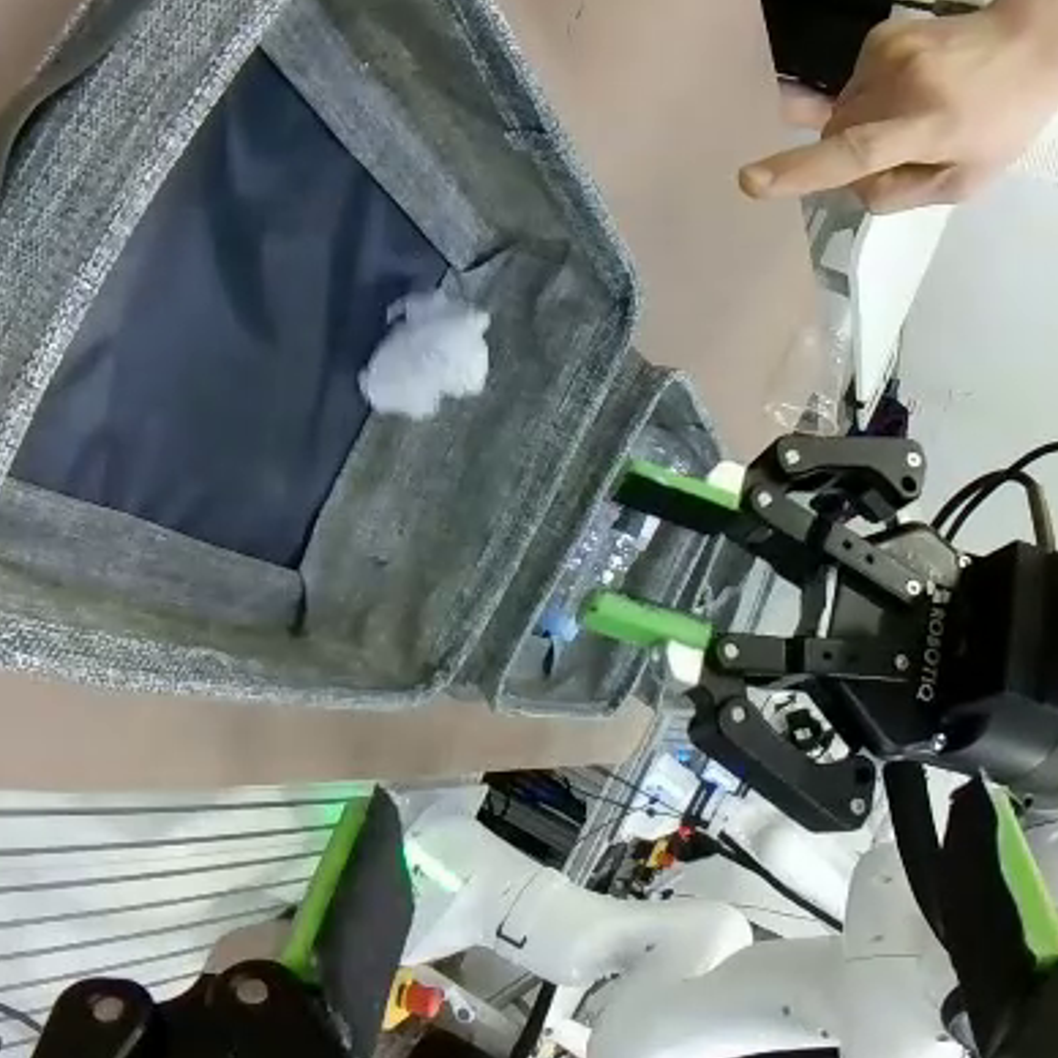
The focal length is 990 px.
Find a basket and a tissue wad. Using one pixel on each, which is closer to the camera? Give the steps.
Basket: pixel (31, 298), depth ≈ 19.3 cm
Tissue wad: pixel (424, 353), depth ≈ 44.7 cm
Compare the depths: 19.3 < 44.7
Closer to the camera: basket
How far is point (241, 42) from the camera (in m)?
0.193
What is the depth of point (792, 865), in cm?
210.7
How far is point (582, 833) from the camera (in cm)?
213.1
